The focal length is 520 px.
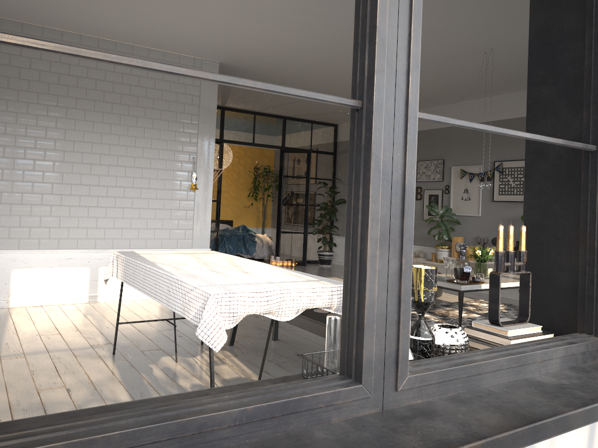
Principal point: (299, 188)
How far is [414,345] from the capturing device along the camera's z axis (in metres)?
1.27

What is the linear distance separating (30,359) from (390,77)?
3719mm

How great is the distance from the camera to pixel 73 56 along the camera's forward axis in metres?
0.74

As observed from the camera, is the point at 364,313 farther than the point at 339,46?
No

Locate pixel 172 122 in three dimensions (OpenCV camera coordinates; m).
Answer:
(-1.55, -0.81, 6.31)

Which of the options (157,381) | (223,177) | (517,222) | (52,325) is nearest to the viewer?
(157,381)

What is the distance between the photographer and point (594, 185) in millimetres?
1493

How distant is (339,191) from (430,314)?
530 centimetres

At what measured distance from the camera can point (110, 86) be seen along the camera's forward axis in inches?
233

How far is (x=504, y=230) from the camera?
7585 millimetres

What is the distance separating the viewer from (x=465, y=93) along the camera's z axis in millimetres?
7780

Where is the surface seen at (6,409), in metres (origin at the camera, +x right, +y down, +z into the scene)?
(-1.60, 1.21, 2.83)

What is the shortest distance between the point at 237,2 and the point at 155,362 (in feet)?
10.2

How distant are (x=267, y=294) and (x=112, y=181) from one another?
4.04m

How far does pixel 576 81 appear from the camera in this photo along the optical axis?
1622 mm

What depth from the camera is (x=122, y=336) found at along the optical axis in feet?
14.5

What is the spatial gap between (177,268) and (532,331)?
7.05 feet

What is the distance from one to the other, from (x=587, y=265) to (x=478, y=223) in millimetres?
6780

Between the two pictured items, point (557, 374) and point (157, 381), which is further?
point (157, 381)

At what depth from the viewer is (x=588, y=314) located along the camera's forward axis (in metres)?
1.48

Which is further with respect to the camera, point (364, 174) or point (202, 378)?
point (202, 378)

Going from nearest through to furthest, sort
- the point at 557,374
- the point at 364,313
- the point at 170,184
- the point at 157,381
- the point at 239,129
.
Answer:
the point at 364,313 → the point at 557,374 → the point at 157,381 → the point at 170,184 → the point at 239,129

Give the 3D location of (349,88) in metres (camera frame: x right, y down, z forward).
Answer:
(0.76, -1.51, 7.82)
